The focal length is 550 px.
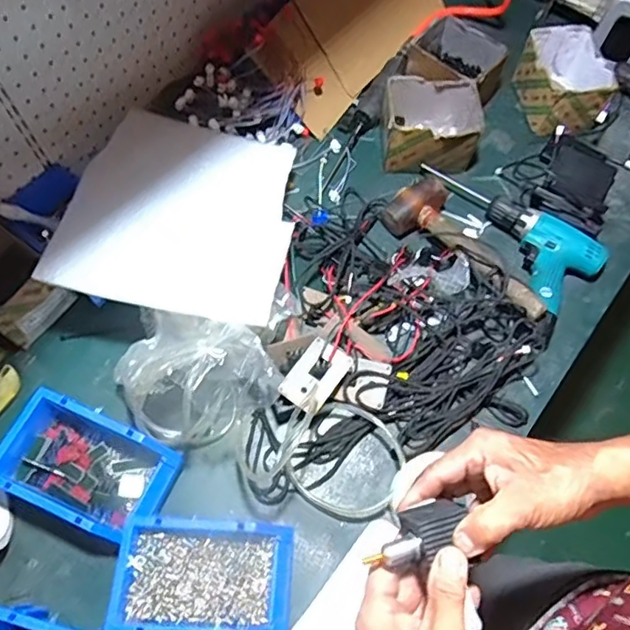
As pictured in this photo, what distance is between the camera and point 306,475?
27.46 inches

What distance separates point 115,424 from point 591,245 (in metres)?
0.693

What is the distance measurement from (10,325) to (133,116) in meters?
0.330

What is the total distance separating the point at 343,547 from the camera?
2.191 feet

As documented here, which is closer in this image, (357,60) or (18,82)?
(18,82)

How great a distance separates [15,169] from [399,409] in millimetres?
599

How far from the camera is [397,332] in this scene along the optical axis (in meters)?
0.779

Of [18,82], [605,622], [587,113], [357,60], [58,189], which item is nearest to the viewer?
[605,622]

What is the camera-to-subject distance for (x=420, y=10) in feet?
3.430

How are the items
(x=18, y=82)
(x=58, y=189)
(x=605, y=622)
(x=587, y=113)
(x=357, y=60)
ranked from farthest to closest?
(x=357, y=60), (x=587, y=113), (x=58, y=189), (x=18, y=82), (x=605, y=622)

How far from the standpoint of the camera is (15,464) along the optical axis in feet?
2.133

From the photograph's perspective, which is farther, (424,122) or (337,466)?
(424,122)

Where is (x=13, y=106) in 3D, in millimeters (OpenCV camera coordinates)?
(-371, -257, 699)

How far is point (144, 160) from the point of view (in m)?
0.783

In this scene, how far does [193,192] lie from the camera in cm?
78.2

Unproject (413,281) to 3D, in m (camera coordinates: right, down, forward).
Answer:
(0.137, -0.046, 0.762)

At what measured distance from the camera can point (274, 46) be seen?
2.750 ft

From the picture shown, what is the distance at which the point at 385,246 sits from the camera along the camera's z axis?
0.829 meters

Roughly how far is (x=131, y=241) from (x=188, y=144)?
0.182 meters

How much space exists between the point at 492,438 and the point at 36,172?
0.696 meters

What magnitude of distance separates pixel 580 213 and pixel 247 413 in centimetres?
56.7

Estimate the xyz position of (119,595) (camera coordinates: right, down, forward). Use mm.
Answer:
(-208, 299, 594)

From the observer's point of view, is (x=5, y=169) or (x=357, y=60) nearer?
(x=5, y=169)
